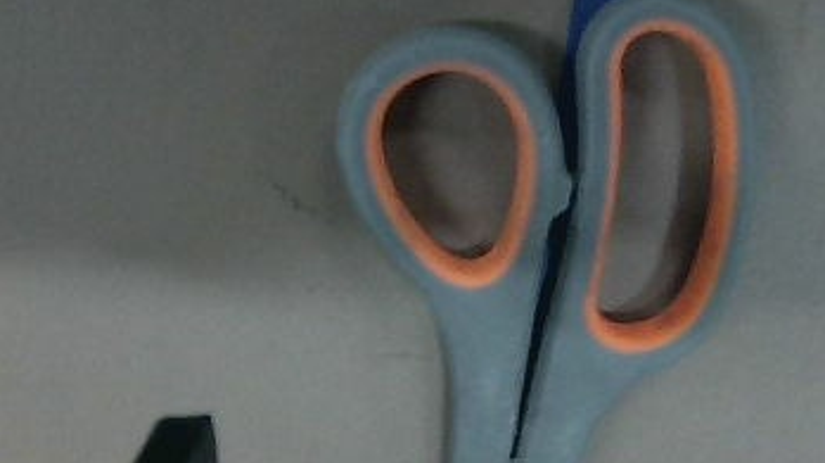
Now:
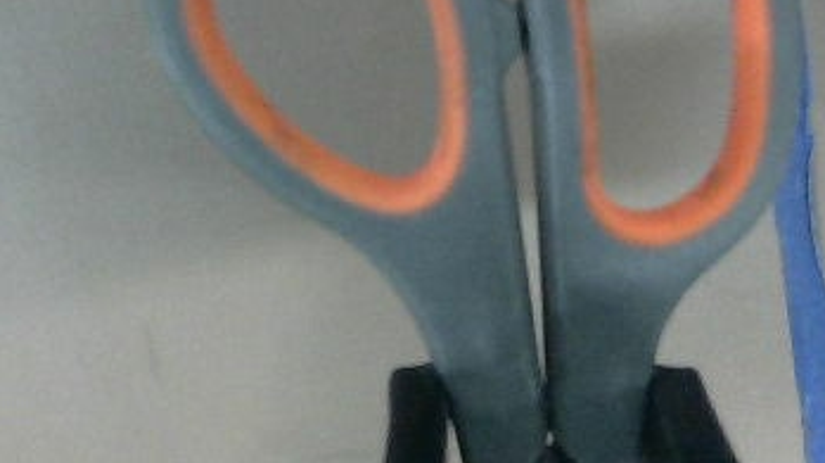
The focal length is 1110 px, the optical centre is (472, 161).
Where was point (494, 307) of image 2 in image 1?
moved
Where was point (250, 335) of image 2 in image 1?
out of view
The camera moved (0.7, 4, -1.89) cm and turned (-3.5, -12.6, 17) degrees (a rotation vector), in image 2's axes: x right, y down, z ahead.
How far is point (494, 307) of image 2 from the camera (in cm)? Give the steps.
In image 1: it moved, so can't triangulate
Depth ≈ 14.3 cm
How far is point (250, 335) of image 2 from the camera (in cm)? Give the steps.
In image 1: out of view, so can't triangulate
Depth ≈ 26.1 cm
